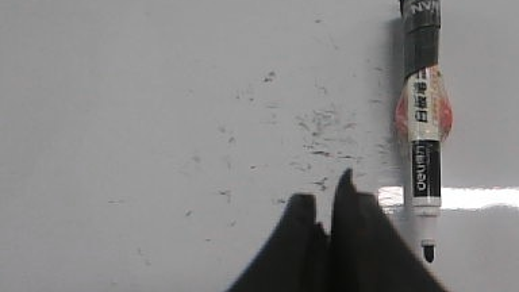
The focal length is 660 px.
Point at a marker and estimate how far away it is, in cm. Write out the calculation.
Pixel: (423, 112)
Edge pixels: (396, 125), (450, 125)
Size in the image = 450 - 396 = 54 px
Real size ≈ 2.7 cm
Distance = focal length × real size / size in the image = 660 × 2.7 / 54 = 33.0 cm
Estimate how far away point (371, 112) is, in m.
0.351
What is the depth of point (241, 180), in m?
0.344
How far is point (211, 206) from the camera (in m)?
0.341
